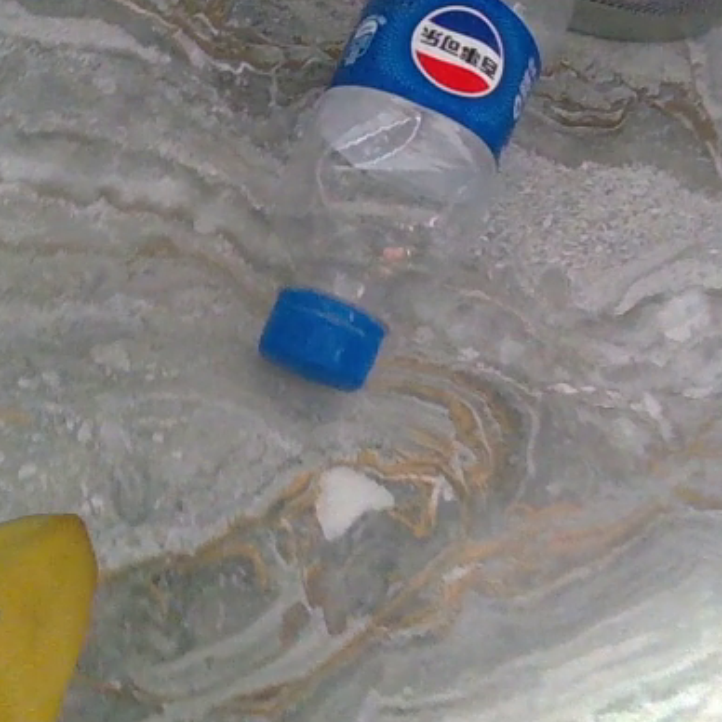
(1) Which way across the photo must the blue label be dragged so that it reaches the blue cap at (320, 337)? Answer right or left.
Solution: left
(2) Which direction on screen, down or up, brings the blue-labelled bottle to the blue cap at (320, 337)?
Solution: down
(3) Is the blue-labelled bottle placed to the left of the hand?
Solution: Yep.
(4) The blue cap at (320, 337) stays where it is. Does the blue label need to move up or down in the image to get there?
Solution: down
